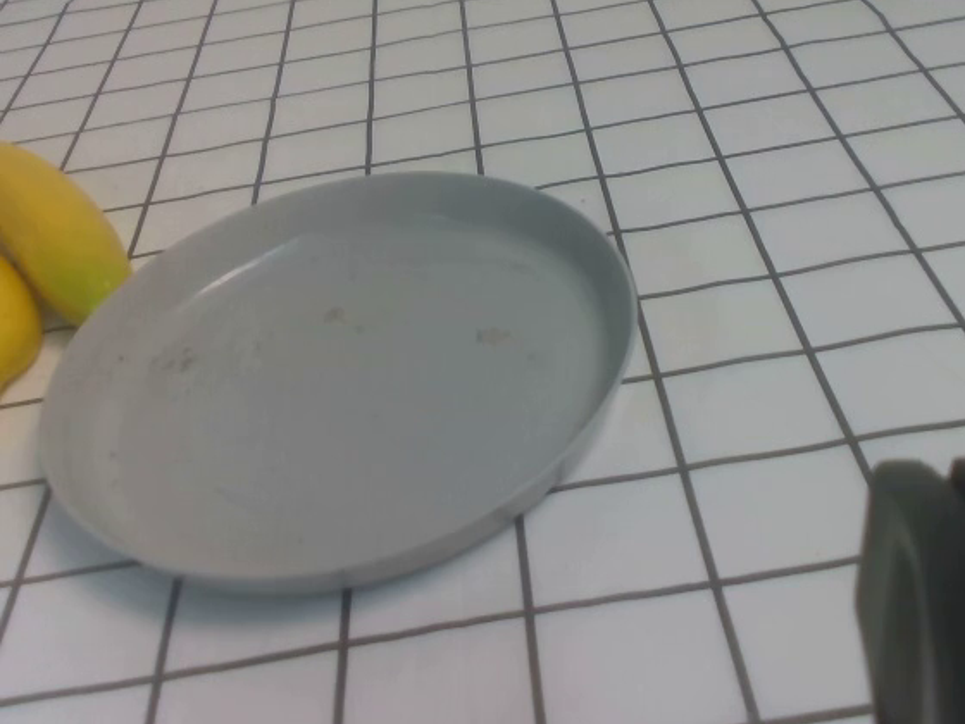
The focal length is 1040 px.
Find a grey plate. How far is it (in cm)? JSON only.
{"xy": [362, 369], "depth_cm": 34.9}
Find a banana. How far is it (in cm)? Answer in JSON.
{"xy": [59, 238], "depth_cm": 38.6}
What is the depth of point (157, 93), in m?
0.537
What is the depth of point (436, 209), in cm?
40.4
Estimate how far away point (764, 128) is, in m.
0.433
